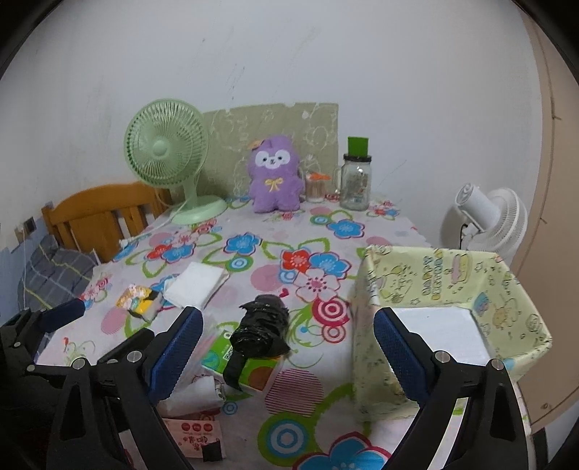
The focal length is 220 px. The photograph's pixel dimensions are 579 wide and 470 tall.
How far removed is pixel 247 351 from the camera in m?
0.188

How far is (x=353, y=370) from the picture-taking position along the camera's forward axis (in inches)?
8.09

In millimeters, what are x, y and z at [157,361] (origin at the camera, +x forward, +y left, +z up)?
(64, 48, -42)

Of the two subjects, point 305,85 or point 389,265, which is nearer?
point 389,265

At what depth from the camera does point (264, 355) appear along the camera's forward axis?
18.9 cm

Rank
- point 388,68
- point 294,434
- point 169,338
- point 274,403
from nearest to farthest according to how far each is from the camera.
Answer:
point 169,338
point 294,434
point 274,403
point 388,68

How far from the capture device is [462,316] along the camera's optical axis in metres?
0.227

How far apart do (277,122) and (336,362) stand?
2.009ft

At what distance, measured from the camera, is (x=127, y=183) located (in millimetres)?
655

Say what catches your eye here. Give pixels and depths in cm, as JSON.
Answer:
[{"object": "patterned box", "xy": [452, 275], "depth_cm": 21.6}]

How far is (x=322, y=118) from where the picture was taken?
564mm

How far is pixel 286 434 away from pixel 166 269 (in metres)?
0.347

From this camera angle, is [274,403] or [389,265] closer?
[274,403]

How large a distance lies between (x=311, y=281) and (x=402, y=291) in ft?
0.458

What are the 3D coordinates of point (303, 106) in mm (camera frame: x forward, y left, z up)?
(548, -45, 406)

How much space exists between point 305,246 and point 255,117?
426 millimetres

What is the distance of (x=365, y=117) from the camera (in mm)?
552

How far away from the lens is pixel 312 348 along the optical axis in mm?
235
